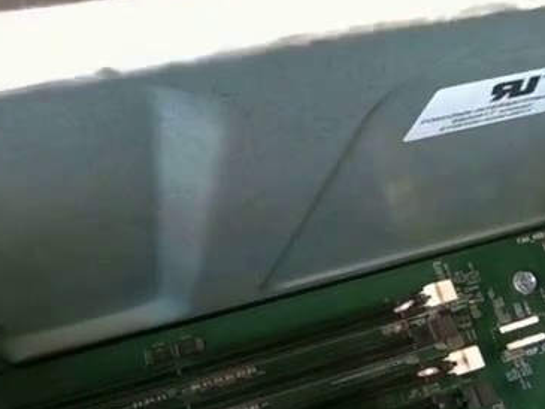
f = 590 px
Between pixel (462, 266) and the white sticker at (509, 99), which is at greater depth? Measured from the camera, the farther of pixel (462, 266) and the white sticker at (509, 99) is pixel (462, 266).
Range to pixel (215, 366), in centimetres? The z-distance from the camera to pixel (215, 366) is 17.3 centimetres.
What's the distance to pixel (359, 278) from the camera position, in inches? Pixel (359, 278) appears at a camera distance of 7.5 inches.
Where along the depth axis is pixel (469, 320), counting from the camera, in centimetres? Pixel (469, 320) has a depth from the camera of 19.3 centimetres.
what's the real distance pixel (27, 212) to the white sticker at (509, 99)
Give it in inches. The distance of pixel (27, 212) from the white sticker at (509, 99) is about 3.0 inches.
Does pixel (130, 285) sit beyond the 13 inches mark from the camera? No
